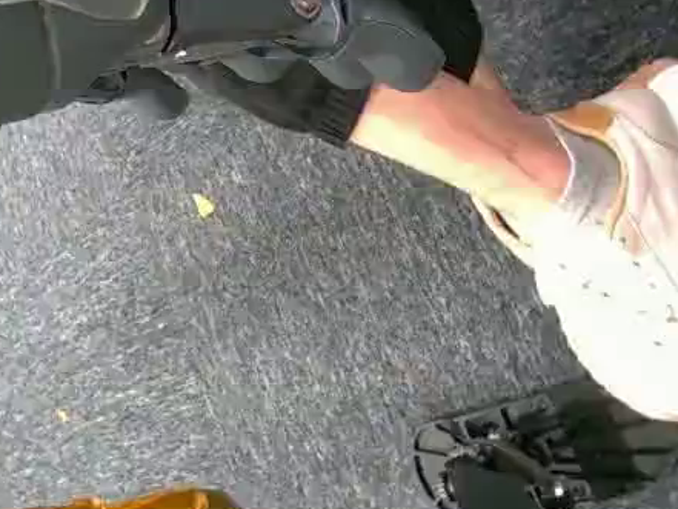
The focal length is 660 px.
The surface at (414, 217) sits 67.6 centimetres from the camera.
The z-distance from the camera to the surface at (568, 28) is 58.7 centimetres.
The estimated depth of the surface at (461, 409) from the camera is 67.3 centimetres.
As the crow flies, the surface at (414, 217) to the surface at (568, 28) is 21.8 centimetres.
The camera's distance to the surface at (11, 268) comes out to 101.7 centimetres.
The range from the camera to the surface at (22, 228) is 99.2 centimetres.
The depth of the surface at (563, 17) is 58.8 centimetres.
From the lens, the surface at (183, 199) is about 82.4 centimetres away.
